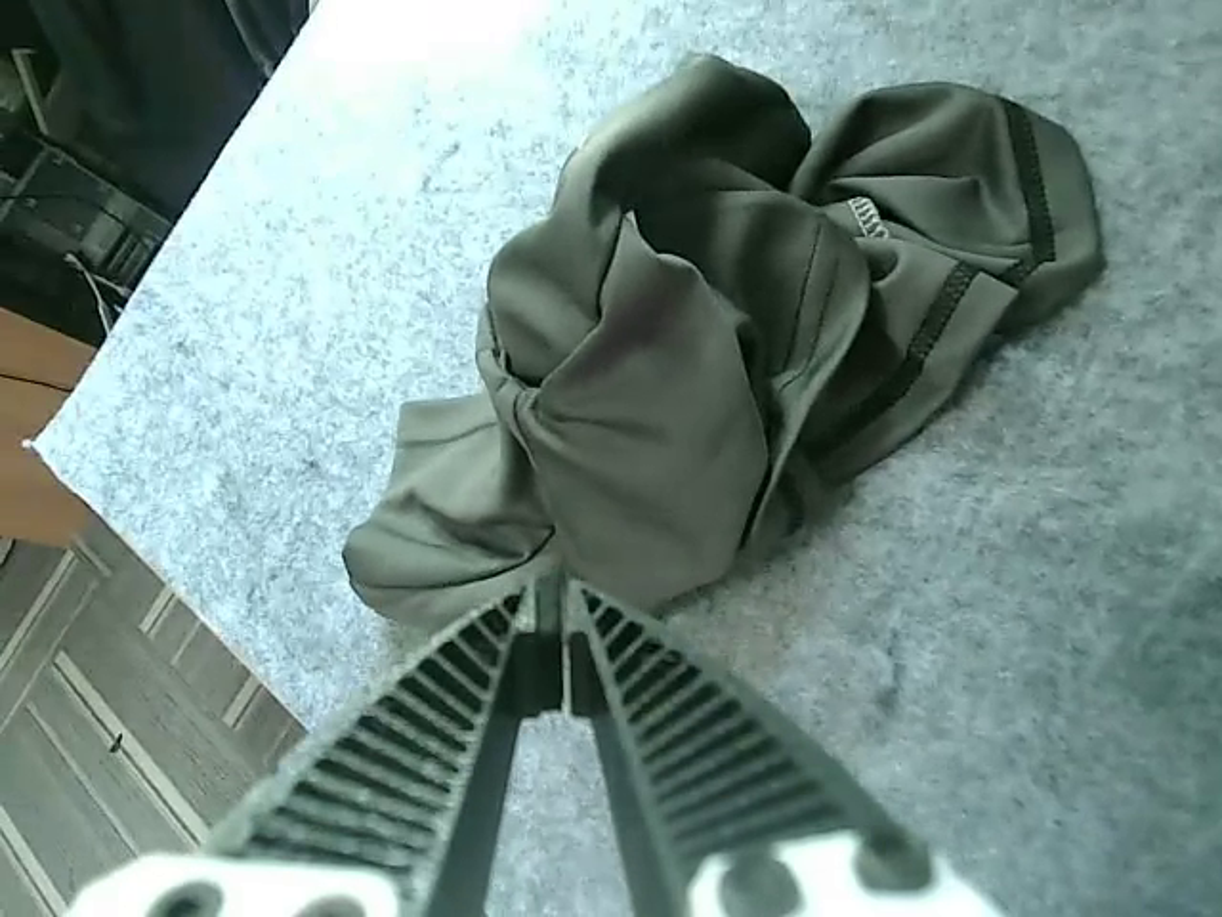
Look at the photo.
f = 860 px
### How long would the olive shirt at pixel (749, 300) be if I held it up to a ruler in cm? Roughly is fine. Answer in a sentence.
I make the olive shirt at pixel (749, 300) about 25 cm.

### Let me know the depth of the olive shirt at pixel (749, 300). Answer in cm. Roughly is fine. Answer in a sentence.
The camera is 24 cm from the olive shirt at pixel (749, 300).

